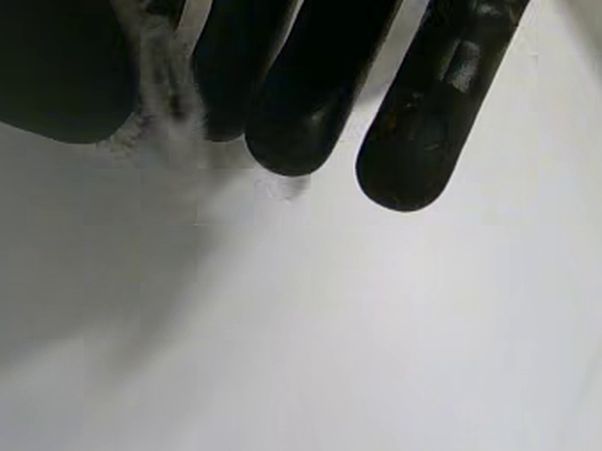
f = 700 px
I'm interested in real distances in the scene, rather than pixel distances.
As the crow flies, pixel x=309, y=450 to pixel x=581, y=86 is 0.477 m.
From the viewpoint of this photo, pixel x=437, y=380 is 0.311 m away.
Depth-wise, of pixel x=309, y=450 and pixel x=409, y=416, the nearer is pixel x=309, y=450.
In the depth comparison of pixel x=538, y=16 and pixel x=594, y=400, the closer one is pixel x=594, y=400.
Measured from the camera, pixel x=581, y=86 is 0.616 m away.
